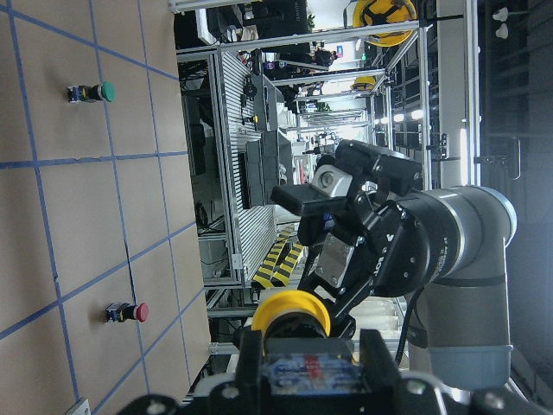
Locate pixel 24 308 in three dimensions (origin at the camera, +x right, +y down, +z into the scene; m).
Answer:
(-0.397, 0.155, 0.623)

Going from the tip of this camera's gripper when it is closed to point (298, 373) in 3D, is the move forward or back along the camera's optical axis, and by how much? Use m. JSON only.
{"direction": "back", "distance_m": 0.027}

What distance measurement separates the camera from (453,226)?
299 millimetres

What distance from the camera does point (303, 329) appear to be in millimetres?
172

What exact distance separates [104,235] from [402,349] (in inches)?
26.12

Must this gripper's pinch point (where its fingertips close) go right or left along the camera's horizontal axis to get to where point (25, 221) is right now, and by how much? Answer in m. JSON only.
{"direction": "left", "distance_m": 0.416}

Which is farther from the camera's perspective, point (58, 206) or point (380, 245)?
point (58, 206)

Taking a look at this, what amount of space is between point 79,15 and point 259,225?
1.843m

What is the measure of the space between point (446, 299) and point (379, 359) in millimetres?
287

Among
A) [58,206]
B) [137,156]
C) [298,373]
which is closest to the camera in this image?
[298,373]

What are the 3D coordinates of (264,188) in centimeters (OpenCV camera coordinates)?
(-7.6, -11.0, 216.3)

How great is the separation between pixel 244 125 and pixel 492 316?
200.0 centimetres

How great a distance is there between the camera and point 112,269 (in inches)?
34.41

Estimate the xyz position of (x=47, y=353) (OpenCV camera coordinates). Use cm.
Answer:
(-38.5, 23.9, 66.4)

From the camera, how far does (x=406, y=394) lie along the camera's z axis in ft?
0.351

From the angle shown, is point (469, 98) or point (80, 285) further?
point (469, 98)

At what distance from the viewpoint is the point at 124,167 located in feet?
3.112

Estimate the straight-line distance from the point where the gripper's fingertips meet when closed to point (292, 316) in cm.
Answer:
2.2

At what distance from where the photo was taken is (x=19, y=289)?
2.021ft

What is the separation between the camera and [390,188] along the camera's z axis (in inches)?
10.01

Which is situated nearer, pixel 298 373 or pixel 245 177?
pixel 298 373

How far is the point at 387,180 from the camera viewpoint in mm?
249

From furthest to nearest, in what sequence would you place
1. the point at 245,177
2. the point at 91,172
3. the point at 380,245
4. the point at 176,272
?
the point at 245,177, the point at 176,272, the point at 91,172, the point at 380,245

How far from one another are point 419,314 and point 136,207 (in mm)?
767

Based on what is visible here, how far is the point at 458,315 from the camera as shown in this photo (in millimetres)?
378

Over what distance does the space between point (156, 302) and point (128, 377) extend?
8.32 inches

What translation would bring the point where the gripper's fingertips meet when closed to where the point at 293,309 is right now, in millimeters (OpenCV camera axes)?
(-6, -11, 26)
